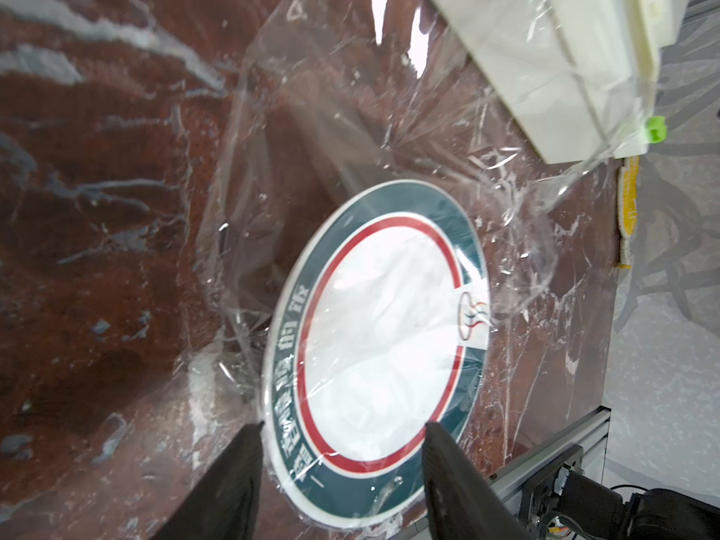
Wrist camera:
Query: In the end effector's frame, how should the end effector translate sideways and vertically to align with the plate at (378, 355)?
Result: 0.022 metres to the right; 0.035 metres down
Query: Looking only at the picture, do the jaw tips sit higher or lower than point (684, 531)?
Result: higher
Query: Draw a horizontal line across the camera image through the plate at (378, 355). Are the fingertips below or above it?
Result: below
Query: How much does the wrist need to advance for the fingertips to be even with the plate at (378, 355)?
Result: 0.074 metres
